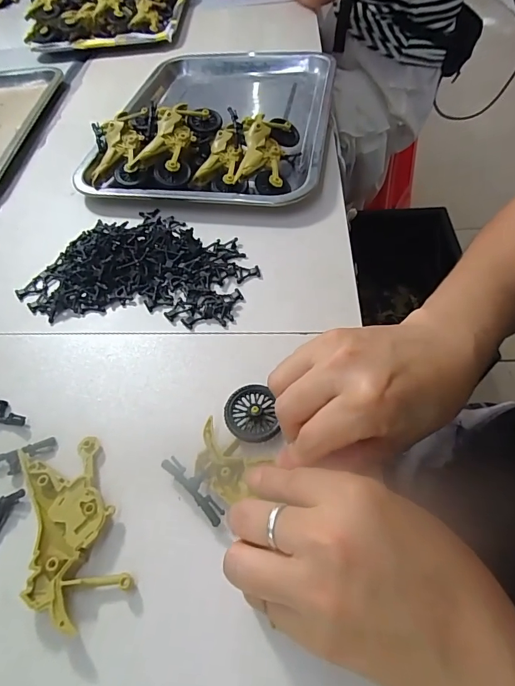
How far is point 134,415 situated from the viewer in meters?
0.283

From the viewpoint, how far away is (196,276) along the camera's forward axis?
0.343 m

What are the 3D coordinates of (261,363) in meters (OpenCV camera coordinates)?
(0.002, 0.014, 0.303)

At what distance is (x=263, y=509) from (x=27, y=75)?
2.490 ft

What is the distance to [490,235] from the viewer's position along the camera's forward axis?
305 mm

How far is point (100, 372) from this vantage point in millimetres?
304

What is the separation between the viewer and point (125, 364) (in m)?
0.307

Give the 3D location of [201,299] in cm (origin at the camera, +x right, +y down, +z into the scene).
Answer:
(-4.6, -3.7, 33.1)

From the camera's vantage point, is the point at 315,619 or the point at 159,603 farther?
the point at 159,603

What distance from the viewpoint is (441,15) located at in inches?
31.93

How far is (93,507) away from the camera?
23.9 cm

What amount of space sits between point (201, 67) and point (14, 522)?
64.1cm

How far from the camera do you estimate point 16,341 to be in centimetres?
32.5

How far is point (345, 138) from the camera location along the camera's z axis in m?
0.874

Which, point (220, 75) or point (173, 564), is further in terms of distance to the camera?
point (220, 75)

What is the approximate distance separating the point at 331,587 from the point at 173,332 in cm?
20.9

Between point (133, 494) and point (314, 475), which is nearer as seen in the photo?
point (314, 475)

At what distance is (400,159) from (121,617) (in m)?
1.368

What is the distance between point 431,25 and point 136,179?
2.678 ft

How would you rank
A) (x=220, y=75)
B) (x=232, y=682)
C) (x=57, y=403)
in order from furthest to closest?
(x=220, y=75), (x=57, y=403), (x=232, y=682)

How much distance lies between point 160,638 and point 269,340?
18.7 cm

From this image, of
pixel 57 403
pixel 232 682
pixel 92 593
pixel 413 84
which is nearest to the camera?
pixel 232 682

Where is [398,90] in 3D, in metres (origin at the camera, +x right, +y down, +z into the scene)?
(0.318, -0.571, 0.882)
